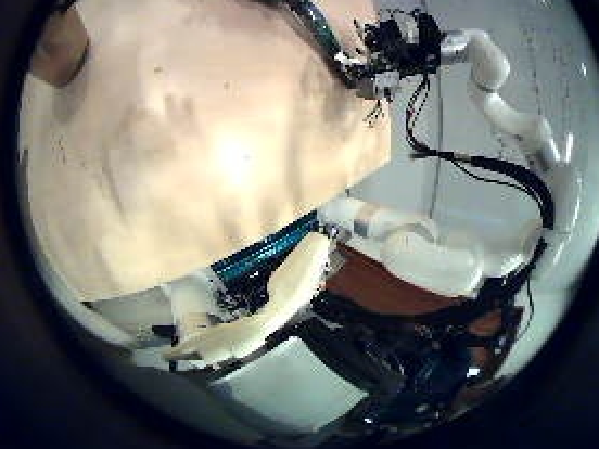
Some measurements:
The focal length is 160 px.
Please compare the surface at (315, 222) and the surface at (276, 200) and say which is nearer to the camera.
The closer one is the surface at (276, 200).
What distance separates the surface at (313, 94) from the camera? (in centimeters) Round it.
28 cm or so.
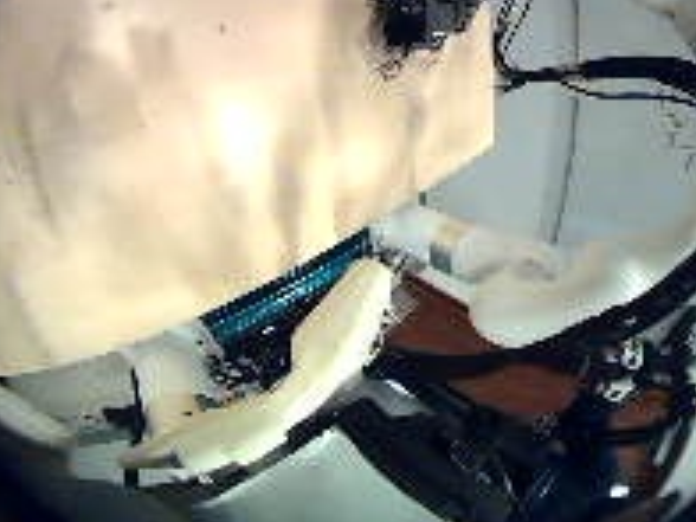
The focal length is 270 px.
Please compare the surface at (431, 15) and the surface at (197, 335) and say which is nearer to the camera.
The closer one is the surface at (431, 15).
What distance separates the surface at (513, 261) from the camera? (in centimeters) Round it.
35 cm or so.
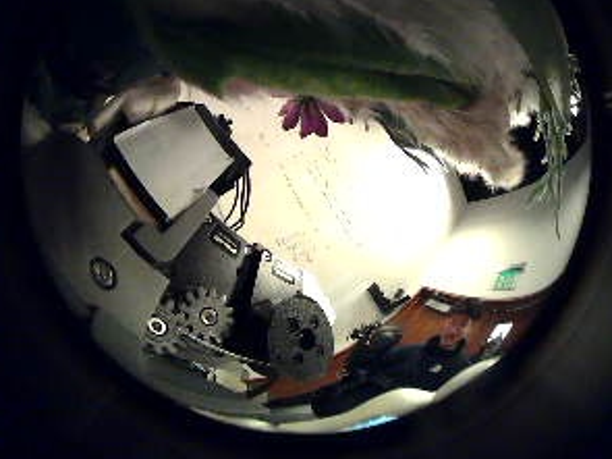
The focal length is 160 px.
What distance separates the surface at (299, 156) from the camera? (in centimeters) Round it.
122 cm or so.
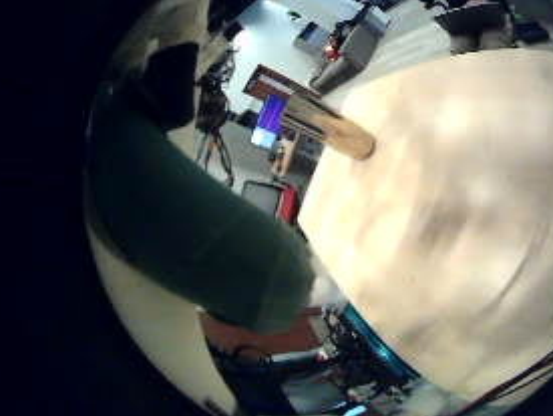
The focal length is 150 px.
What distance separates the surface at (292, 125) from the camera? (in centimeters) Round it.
34 cm or so.
